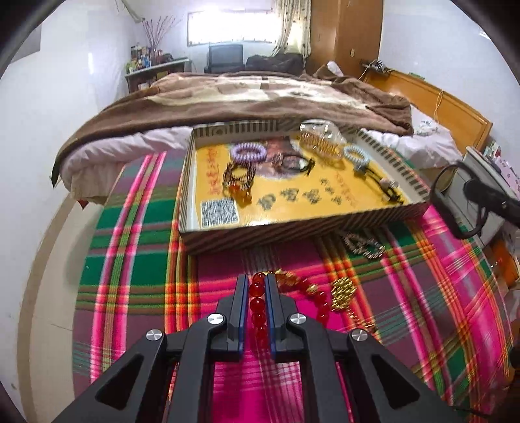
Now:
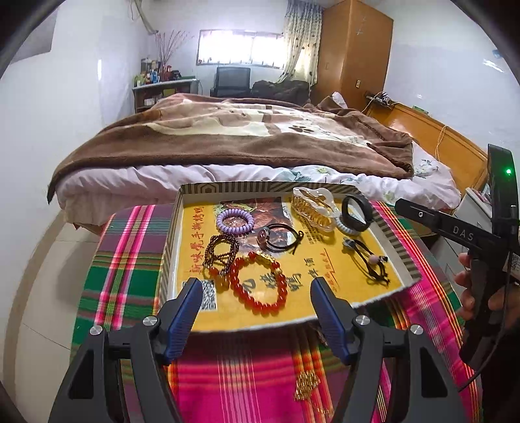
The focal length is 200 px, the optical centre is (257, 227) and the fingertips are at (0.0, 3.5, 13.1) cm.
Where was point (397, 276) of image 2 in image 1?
[409, 199]
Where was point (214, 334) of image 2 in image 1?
[240, 234]
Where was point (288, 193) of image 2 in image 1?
[295, 132]
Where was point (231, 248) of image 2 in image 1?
[248, 171]
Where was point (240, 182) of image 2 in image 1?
[249, 124]
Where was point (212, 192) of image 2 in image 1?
[223, 133]
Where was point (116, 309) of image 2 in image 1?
[130, 238]
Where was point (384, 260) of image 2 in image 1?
[395, 185]
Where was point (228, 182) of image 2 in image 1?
[238, 124]
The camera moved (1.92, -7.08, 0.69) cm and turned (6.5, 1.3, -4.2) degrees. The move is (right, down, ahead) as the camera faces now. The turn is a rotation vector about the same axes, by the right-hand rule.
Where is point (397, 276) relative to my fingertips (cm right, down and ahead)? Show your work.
In image 1: (409, 199)
Lens distortion: too large to triangulate
Depth ≈ 24.6 cm
Right of the camera ≈ 21.5 cm
Down from the camera ≈ 7.6 cm
Offset = (right, down, depth) − fingertips = (21.5, 7.6, 24.6) − (0.0, 3.5, 13.1) = (21.5, 4.1, 11.5) cm
Would closing now pinch that exact spot? no
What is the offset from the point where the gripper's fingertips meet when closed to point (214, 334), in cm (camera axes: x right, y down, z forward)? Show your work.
In image 1: (240, 234)
Lens distortion: too large to triangulate
Depth ≈ 15.5 cm
Right of the camera ≈ -3.8 cm
Down from the camera ≈ 9.4 cm
Offset = (right, down, depth) − fingertips = (-3.8, 9.4, 15.5) − (0.0, 3.5, 13.1) = (-3.8, 5.9, 2.4) cm
Would closing now pinch that exact spot? no
